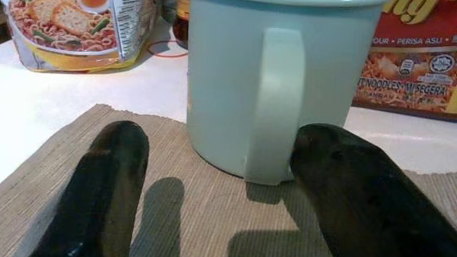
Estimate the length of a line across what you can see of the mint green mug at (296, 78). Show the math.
Real size ≈ 6.7 cm
Endpoints: (188, 69), (357, 84)
Size in the image = √((357 − 188)² + (84 − 69)²) = 170 px
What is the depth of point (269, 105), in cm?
9.2
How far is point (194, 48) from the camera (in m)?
0.133
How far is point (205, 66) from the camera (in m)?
0.128
